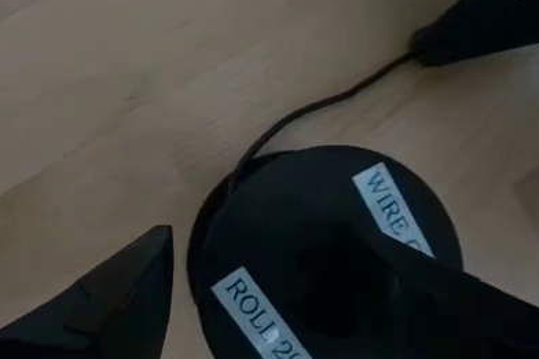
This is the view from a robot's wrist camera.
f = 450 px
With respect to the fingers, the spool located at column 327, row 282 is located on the right.
